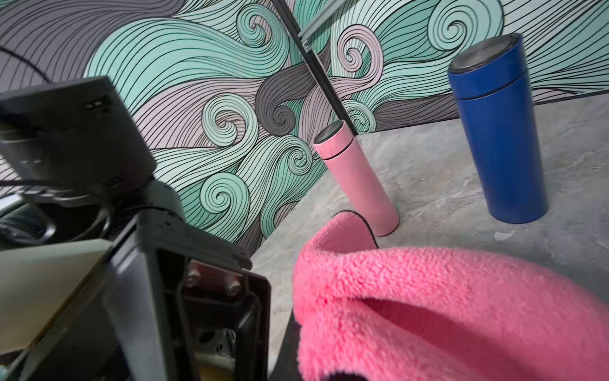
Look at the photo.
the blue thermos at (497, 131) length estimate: 230 millimetres.
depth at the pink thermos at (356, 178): 367 millimetres.
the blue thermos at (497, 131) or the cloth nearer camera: The cloth.
